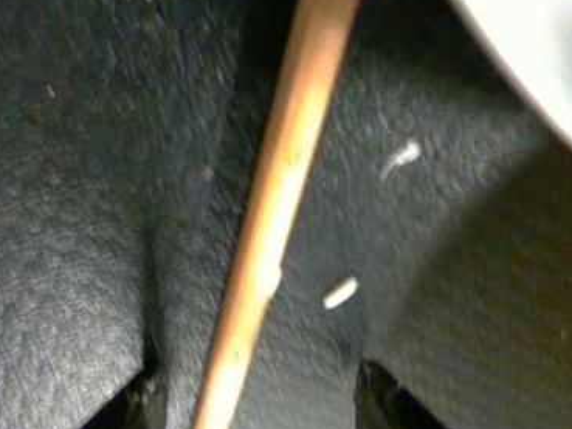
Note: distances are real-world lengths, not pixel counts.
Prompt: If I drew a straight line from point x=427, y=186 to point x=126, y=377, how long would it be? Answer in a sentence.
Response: My estimate is 68 mm.

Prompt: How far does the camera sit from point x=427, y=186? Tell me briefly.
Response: 86 mm, roughly.

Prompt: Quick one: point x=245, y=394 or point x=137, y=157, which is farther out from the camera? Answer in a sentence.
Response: My answer is point x=245, y=394.

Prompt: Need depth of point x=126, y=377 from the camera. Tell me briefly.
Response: 99 mm, roughly.

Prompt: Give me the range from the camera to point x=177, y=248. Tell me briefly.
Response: Depth: 85 mm.

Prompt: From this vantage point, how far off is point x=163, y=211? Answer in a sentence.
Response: Point x=163, y=211 sits about 81 mm away.

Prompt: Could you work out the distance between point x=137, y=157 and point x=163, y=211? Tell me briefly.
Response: Somewhere around 10 mm.

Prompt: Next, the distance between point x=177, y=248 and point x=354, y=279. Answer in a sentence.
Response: The distance is about 33 mm.

